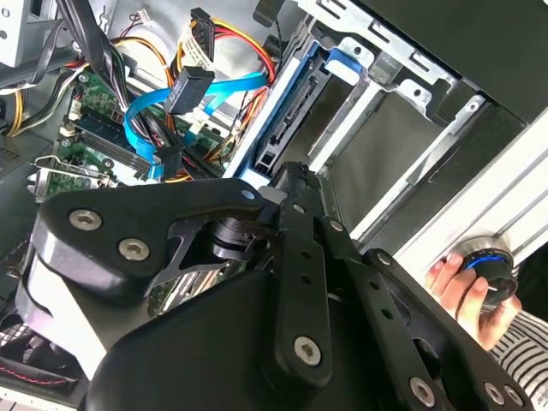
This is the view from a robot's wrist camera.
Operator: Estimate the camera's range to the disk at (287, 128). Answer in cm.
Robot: 18.1cm
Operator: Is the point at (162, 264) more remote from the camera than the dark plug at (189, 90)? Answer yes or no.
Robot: no
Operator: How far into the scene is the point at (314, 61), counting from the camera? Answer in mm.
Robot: 166mm
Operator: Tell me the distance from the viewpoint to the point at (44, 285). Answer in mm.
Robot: 70mm
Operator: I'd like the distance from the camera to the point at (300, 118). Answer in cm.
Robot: 17.7cm
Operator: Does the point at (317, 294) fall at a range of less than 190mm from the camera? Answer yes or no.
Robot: yes
